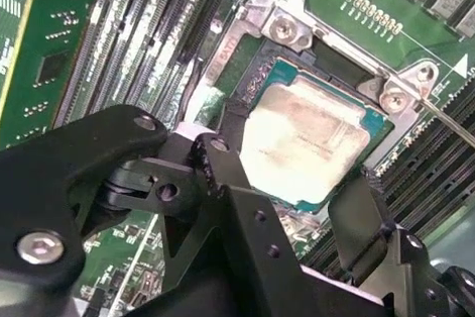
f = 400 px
the cpu seen at (307, 138) depth (from camera): 147 millimetres.
the cpu seen at (307, 138) width, estimated: 45 millimetres.
3D distance between the cpu seen at (307, 138) and the socket seen at (281, 32): 39 millimetres.
